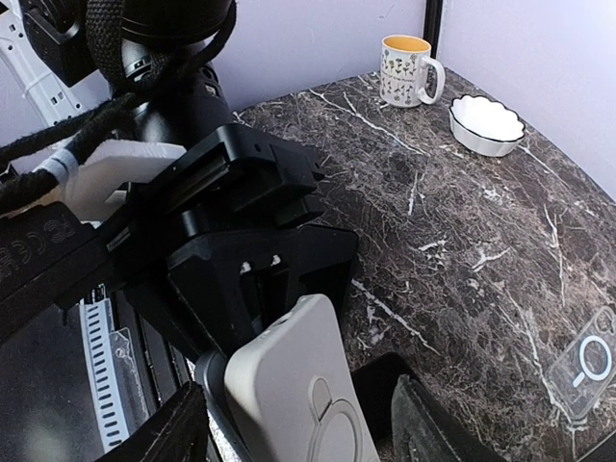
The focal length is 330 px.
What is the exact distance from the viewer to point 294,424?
0.345 feet

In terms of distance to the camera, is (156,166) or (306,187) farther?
(306,187)

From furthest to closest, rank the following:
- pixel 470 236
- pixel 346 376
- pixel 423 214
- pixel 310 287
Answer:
pixel 423 214 → pixel 470 236 → pixel 310 287 → pixel 346 376

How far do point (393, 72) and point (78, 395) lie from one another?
66.7 centimetres

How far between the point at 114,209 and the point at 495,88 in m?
0.782

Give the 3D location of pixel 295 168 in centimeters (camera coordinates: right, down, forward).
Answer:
(-0.1, -2.2, 11.6)

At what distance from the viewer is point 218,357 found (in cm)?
11.3

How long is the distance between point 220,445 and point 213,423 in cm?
2.3

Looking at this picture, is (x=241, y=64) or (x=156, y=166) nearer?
(x=156, y=166)

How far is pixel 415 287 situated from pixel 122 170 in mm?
332

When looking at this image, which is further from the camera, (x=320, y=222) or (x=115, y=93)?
(x=320, y=222)

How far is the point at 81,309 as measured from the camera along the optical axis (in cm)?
36.3

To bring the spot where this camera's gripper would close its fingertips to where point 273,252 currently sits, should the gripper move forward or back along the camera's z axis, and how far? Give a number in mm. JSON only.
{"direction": "forward", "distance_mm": 38}

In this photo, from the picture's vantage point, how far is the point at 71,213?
70 millimetres

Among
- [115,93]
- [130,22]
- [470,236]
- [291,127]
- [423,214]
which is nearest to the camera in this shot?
[130,22]

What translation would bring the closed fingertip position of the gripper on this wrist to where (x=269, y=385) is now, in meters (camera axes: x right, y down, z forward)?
(-0.010, -0.002, 0.006)

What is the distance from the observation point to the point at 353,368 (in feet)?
1.006

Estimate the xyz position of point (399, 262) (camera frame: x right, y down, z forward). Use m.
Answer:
(0.119, 0.036, 0.375)

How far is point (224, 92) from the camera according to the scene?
59.4 centimetres

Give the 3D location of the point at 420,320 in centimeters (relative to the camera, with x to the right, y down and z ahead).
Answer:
(13.0, 9.4, 32.9)

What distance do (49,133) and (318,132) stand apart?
481 mm

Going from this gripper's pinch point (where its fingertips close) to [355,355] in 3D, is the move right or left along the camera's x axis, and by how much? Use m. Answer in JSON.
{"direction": "right", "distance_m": 0.057}

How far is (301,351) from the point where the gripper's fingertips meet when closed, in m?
0.028

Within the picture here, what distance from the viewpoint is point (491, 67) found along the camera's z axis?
1.930 feet

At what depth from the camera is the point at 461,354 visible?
30.0 centimetres

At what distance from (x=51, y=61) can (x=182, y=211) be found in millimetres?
133

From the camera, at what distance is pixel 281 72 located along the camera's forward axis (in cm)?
61.8
